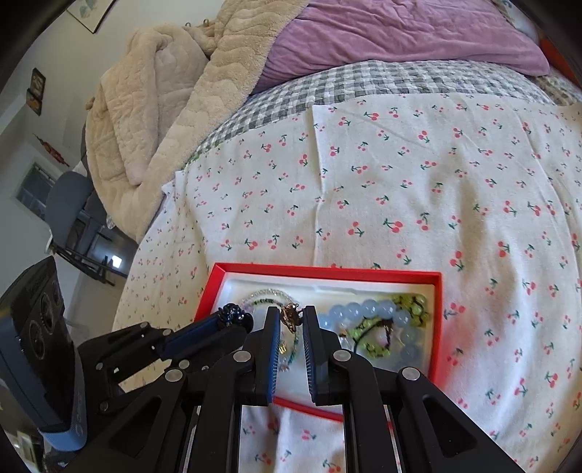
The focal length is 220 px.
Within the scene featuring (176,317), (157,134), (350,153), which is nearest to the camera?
(350,153)

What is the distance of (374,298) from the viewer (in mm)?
135

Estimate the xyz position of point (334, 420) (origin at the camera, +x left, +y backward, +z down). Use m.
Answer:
(-0.023, -0.098, 0.090)

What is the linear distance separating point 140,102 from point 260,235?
0.61 metres

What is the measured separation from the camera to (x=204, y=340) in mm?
125

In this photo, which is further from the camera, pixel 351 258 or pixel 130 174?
pixel 130 174

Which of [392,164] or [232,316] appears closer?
[232,316]

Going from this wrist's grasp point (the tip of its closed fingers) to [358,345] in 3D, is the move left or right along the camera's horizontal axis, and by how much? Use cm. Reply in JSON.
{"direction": "right", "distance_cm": 4.1}

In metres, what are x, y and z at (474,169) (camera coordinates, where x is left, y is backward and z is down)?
(-0.179, -0.152, -0.085)

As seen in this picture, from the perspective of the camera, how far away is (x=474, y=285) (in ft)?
0.43

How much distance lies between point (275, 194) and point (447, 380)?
261 millimetres

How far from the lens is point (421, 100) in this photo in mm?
195

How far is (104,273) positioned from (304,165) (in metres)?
2.11

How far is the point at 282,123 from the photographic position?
282 millimetres

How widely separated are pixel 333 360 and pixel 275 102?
0.40 metres

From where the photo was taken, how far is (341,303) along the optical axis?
0.479ft

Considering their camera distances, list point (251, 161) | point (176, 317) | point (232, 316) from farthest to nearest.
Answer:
point (251, 161) → point (176, 317) → point (232, 316)

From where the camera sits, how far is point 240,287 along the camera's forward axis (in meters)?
0.19

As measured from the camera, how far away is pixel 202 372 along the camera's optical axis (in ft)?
0.24

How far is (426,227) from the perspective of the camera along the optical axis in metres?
0.17

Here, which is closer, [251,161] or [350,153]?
[350,153]

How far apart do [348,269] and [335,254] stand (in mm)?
68

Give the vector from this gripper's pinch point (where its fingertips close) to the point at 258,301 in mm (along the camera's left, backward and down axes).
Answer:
(28, -46, 0)

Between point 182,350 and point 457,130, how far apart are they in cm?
34.2

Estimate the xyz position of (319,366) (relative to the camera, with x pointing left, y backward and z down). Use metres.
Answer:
(-0.010, -0.074, 0.040)

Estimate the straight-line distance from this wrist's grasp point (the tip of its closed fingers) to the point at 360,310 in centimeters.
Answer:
4.2

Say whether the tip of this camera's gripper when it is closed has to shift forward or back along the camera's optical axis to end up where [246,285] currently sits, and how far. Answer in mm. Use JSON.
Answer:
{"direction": "forward", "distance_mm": 57}
